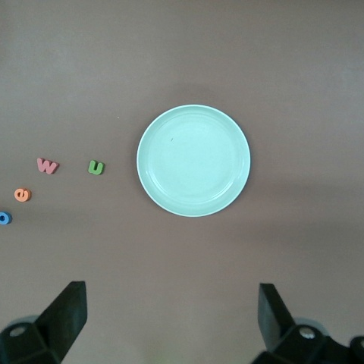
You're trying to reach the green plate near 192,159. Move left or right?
right
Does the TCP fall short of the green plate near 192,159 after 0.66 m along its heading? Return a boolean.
false
